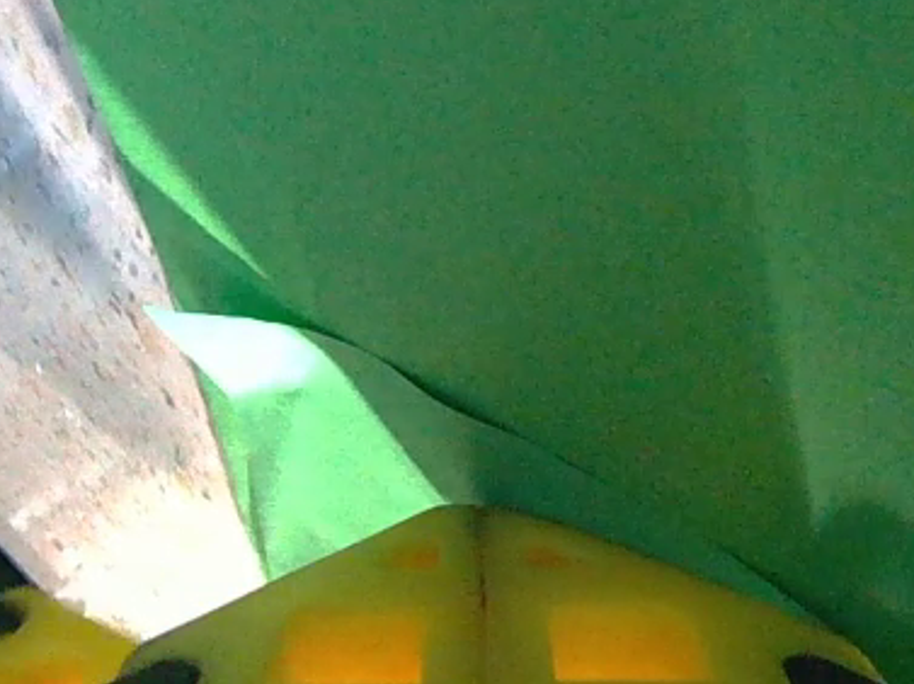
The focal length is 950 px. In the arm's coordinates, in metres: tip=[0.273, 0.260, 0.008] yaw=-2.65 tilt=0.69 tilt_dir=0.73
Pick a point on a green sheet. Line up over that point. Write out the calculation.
Green sheet: pixel (614, 49)
Where the gripper would land: (499, 543)
Offset right in the picture: about 0.011 m
Offset up in the picture: about 0.058 m
Picture right, in the arm's axes = (cos(yaw), sin(yaw)) = (cos(-2.65), sin(-2.65)) = (-0.882, -0.472)
Picture up, in the arm's axes = (-sin(yaw), cos(yaw)) = (0.472, -0.882)
Move = offset right * picture right + offset up * picture up = 0.011 * (-0.882, -0.472) + 0.058 * (0.472, -0.882) = (0.018, -0.056) m
New position = tip + move = (0.273, 0.260) + (0.018, -0.056) = (0.291, 0.204) m
Distance to move = sqrt(0.018^2 + (-0.056)^2) = 0.059 m
Lined up before moving (within 0.02 m)? 0.059 >= 0.02, so no
